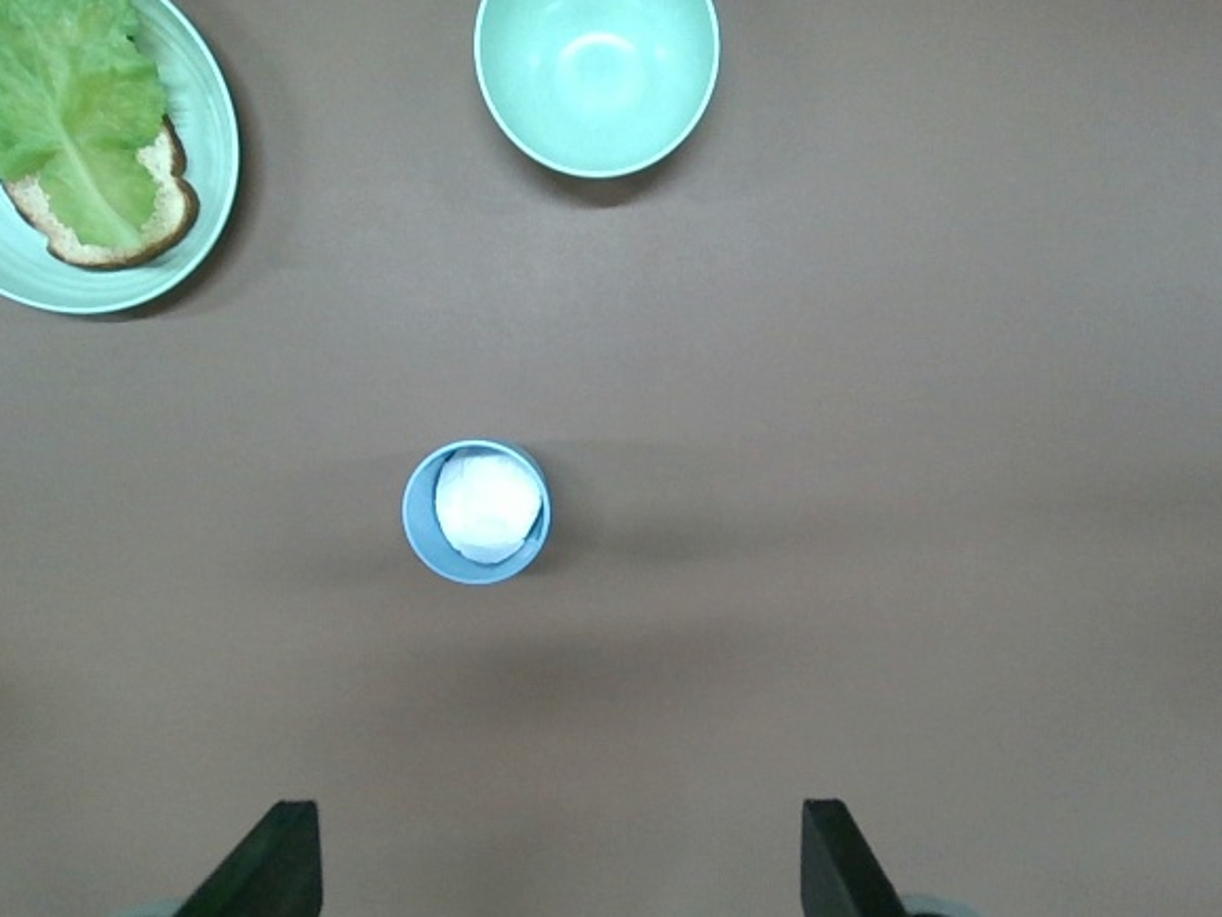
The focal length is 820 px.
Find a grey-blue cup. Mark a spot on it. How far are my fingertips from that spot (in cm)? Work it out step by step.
Where the fingertips would meet: at (564, 817), depth ≈ 16.4 cm
Grey-blue cup: at (428, 540), depth ≈ 51.3 cm
Ahead = object depth - fingertip depth = 51.3 - 16.4 = 34.9 cm
Right of the fingertips ≈ -10.7 cm
Down from the fingertips ≈ -4.2 cm
Straight-line distance = √(ahead² + right² + down²) = √(34.9² + (-10.7)² + (-4.2)²) = 36.7 cm
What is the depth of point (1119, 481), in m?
0.562
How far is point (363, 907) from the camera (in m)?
0.598
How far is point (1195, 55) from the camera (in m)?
0.512
